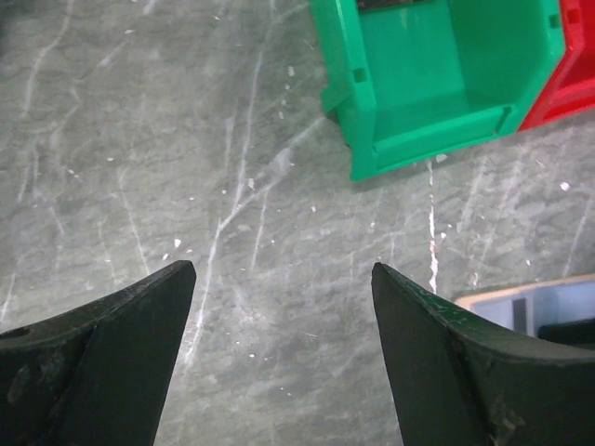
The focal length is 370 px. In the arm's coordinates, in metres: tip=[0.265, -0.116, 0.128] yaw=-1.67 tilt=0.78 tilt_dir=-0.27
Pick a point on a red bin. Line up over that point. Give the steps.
Red bin: at (569, 93)
Spot straight below the gripper: (274, 234)
Gap right in the image ≈ 0.189 m
Gap up in the image ≈ 0.096 m
Image right, in the arm's axes = (cos(yaw), sin(yaw)) = (cos(-1.67), sin(-1.67)) = (-0.099, -0.995)
Image up, in the arm's axes = (-sin(yaw), cos(yaw)) = (0.995, -0.099)
Move = gap right × image right + gap up × image up = 0.189 × (-0.099, -0.995) + 0.096 × (0.995, -0.099) = (0.077, -0.198) m
New position = tip + move = (0.265, -0.116) + (0.077, -0.198) = (0.342, -0.314) m
Distance to move = √(0.077² + (-0.198)²) = 0.212 m
Already lined up (within 0.02 m)? 0.212 ≥ 0.02, so no
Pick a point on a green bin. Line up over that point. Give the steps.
Green bin: at (432, 78)
Spot straight below the gripper: (274, 234)
Gap right in the image ≈ 0.116 m
Gap up in the image ≈ 0.115 m
Image right, in the arm's axes = (cos(yaw), sin(yaw)) = (cos(-1.67), sin(-1.67)) = (-0.099, -0.995)
Image up, in the arm's axes = (-sin(yaw), cos(yaw)) = (0.995, -0.099)
Move = gap right × image right + gap up × image up = 0.116 × (-0.099, -0.995) + 0.115 × (0.995, -0.099) = (0.103, -0.127) m
New position = tip + move = (0.265, -0.116) + (0.103, -0.127) = (0.368, -0.243) m
Distance to move = √(0.103² + (-0.127)²) = 0.164 m
Already lined up (within 0.02 m)? 0.164 ≥ 0.02, so no
